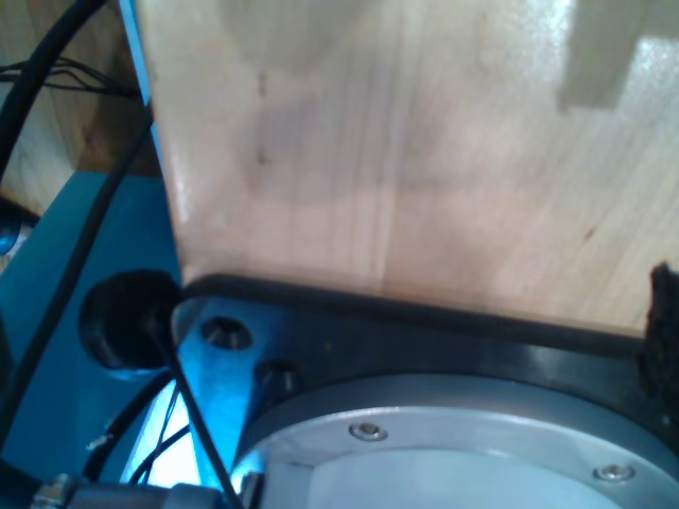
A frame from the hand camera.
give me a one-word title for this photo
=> workbench
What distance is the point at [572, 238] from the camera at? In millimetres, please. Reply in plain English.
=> In this image, the depth of the point at [572, 238] is roughly 116 mm.
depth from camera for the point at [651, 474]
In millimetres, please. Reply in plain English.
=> Relative to the camera, the point at [651, 474] sits at a depth of 139 mm.
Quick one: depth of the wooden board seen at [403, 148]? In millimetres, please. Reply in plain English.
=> The distance from the camera to the wooden board seen at [403, 148] is 107 mm.
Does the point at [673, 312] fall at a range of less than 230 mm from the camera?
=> Yes
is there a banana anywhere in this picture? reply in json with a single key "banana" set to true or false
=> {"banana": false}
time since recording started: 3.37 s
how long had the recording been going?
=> it had been going for 3.37 s.
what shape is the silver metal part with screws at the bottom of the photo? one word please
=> round
